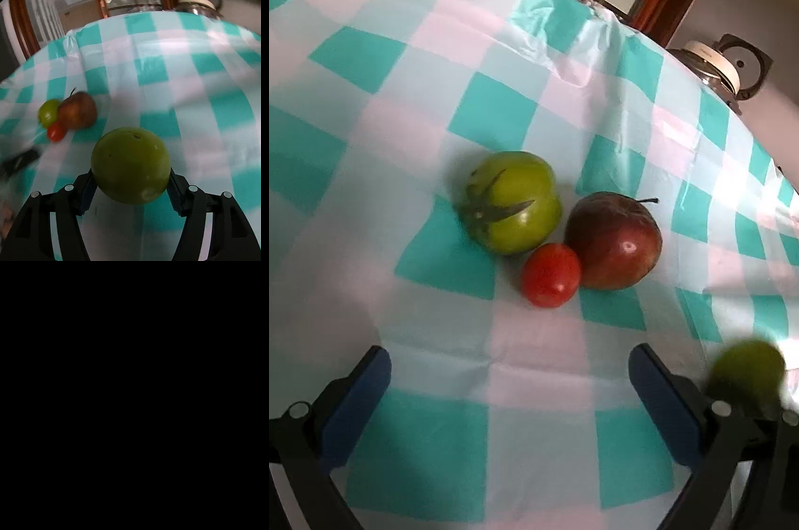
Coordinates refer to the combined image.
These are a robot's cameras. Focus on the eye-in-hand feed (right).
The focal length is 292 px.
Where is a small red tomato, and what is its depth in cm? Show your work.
Location: (551, 275)
Edges: (550, 243), (550, 308)
Size in pixels = 308 - 243 = 65 px
Real size ≈ 3.5 cm
Distance from the camera = focal length · real size / size in pixels = 292 · 3.5 / 65 = 15.7 cm
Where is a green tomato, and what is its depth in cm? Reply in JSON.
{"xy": [512, 202], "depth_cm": 14.3}
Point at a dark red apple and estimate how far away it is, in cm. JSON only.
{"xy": [613, 240], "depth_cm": 15.3}
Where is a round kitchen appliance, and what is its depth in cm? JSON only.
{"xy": [717, 63], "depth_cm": 54.1}
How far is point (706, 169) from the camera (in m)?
0.24
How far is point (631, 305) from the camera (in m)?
0.20
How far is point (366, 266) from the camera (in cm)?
12.5
